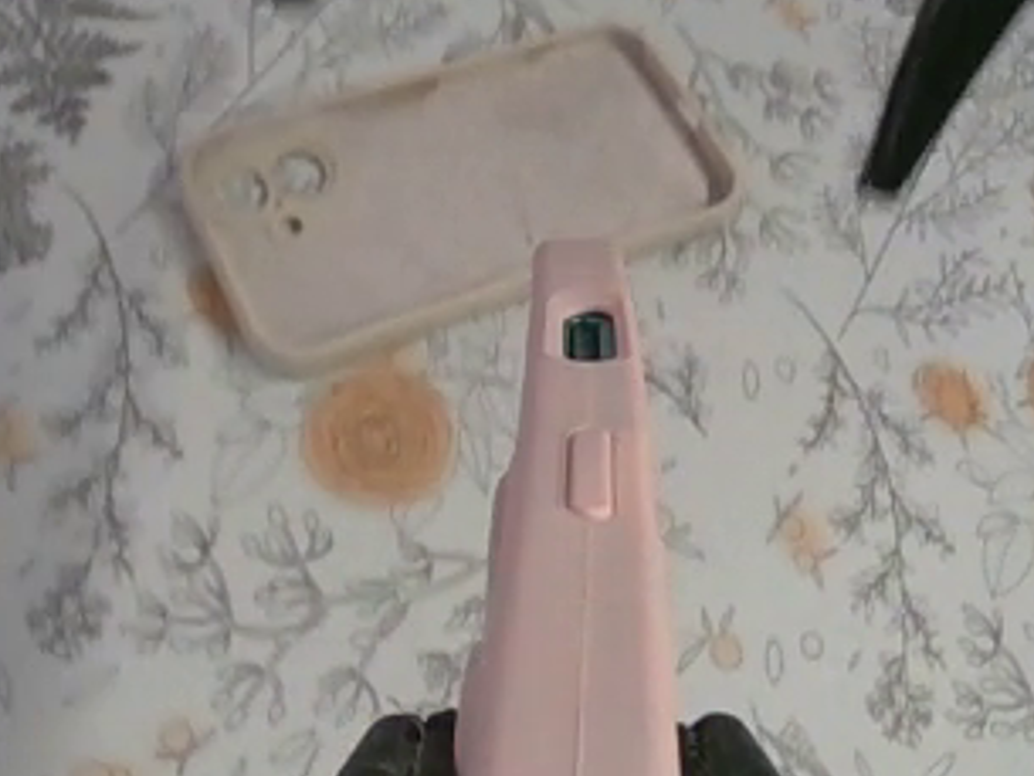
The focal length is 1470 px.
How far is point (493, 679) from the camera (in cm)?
8.7
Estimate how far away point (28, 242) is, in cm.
38.7
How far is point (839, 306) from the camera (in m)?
0.428
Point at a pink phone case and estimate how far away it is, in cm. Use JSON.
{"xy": [567, 750], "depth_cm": 8.1}
